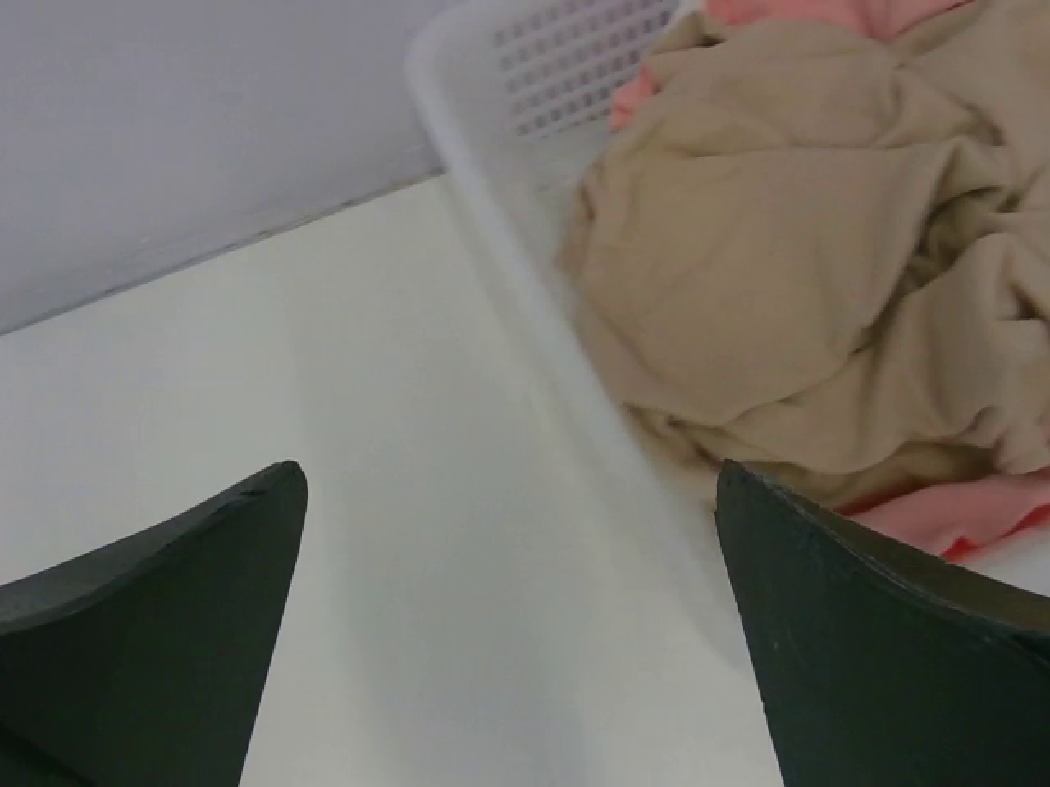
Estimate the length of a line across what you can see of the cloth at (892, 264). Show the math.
True span ~ 19.7 cm
Edges: (881, 43), (905, 492)
Apparent span = sqrt((905 - 881)**2 + (492 - 43)**2) = 450 px
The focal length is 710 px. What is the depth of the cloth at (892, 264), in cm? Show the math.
Depth = focal length * true span / apparent span = 710 * 19.7 / 450 = 31.1 cm
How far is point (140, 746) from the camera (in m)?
0.085
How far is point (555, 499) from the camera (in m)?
0.363
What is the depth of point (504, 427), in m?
0.382
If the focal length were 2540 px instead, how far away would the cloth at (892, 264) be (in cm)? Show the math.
Depth = focal length * true span / apparent span = 2540 * 19.7 / 450 = 111.2 cm
